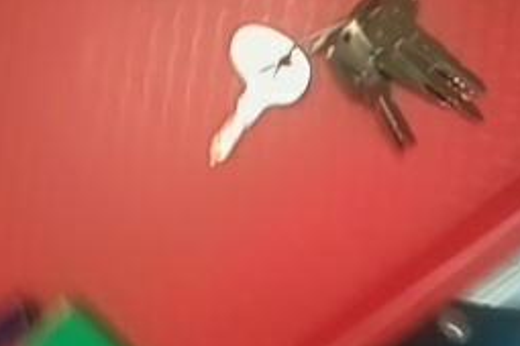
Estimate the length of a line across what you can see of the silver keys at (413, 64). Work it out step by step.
Real size ≈ 3.5 cm
Opposite edges: (368, 101), (439, 43)
Apparent size = √((439 − 368)² + (101 − 43)²) = 92 px
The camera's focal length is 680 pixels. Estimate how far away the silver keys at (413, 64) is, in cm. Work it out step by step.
Distance from the camera = focal length × real size ÷ apparent size = 680 × 3.5 ÷ 92 = 25.9 cm
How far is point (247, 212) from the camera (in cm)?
26.4
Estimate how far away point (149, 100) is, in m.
0.269
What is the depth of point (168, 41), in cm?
26.8
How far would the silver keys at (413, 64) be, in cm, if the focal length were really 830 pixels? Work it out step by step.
Distance from the camera = focal length × real size ÷ apparent size = 830 × 3.5 ÷ 92 = 31.6 cm
